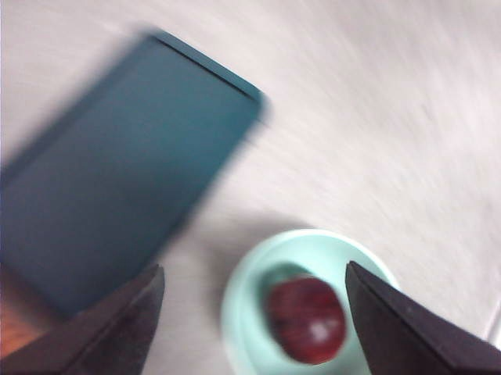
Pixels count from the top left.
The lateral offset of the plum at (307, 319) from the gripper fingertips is 3 centimeters to the right.
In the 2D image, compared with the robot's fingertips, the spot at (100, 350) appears lower.
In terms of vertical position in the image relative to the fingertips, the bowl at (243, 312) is further down.
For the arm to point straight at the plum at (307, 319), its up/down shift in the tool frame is 9 centimeters down.
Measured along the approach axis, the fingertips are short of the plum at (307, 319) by 8 centimeters.
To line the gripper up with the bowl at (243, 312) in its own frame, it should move 1 centimeter to the left and 12 centimeters down.
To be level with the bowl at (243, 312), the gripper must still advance 13 centimeters.
